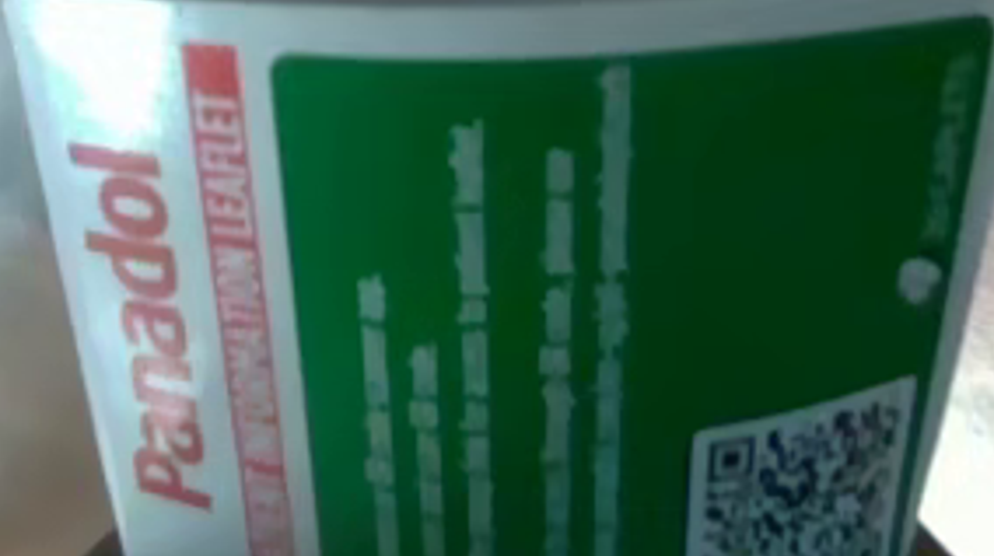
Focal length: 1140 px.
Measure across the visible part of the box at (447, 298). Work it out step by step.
Actual size ≈ 5.0 cm
Edge pixels: (71, 298), (967, 298)
Apparent size = 967 - 71 = 896 px
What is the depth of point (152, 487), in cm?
6.8
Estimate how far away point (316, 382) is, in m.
0.062
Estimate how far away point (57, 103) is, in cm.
5.9
